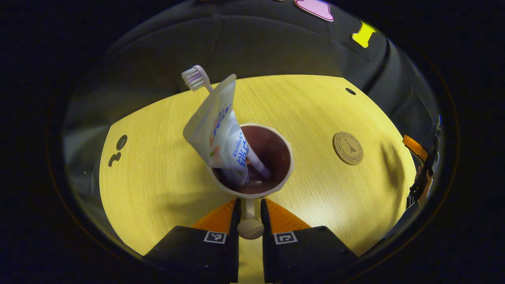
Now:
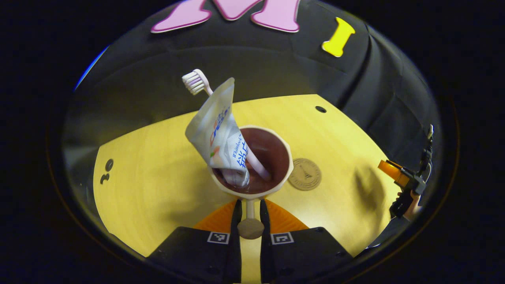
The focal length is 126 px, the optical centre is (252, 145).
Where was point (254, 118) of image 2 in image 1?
[293, 91]
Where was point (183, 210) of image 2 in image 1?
hidden
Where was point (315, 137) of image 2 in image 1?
[350, 116]
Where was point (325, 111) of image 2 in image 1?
[354, 93]
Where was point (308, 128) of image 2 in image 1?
[343, 107]
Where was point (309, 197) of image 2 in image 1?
[354, 172]
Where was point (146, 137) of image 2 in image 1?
[171, 108]
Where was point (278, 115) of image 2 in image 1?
[315, 91]
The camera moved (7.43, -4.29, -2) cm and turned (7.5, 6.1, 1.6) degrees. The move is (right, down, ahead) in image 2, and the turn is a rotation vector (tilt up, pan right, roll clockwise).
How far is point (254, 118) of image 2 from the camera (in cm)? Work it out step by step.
In image 1: (293, 91)
Lens distortion: too large to triangulate
Depth by eye ≈ 38.0 cm
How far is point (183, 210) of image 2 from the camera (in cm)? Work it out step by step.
In image 1: hidden, so can't triangulate
Depth by eye ≈ 18.9 cm
